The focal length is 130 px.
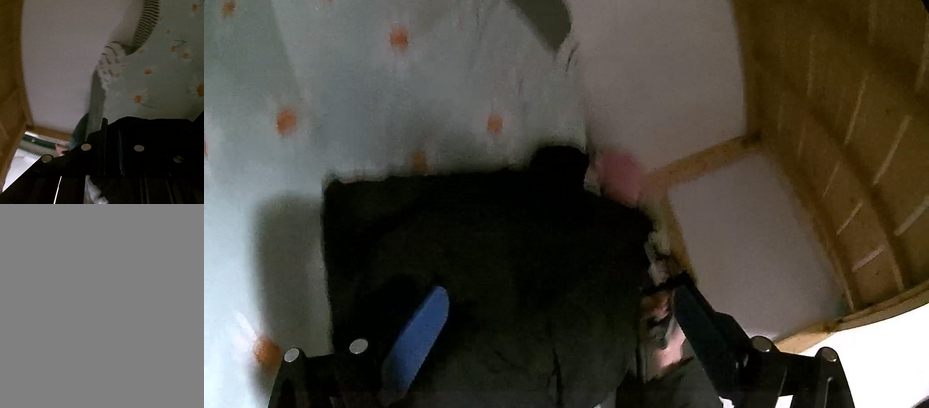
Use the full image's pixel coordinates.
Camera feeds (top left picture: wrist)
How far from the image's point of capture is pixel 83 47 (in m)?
0.701

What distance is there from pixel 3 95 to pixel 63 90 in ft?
1.655

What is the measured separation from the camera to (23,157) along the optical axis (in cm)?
223.0

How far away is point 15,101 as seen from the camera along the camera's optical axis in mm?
923

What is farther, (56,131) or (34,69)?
(56,131)

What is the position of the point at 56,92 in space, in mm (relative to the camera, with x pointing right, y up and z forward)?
(-355, 68, 931)

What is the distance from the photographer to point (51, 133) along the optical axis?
1.273m

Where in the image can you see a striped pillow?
(148, 16)

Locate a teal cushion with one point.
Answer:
(80, 132)

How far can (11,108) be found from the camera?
88.1cm

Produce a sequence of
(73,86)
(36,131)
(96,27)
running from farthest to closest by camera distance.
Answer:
(36,131)
(73,86)
(96,27)

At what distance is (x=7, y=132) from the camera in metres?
0.827

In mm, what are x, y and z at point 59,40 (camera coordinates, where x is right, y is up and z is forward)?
(-269, 380, 681)

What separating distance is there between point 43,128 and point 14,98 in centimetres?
51.2

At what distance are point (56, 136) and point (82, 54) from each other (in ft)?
3.100

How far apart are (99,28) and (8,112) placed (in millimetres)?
946

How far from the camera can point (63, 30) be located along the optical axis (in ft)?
2.111

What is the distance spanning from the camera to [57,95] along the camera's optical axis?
0.949 meters

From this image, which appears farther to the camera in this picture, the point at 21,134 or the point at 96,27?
the point at 21,134
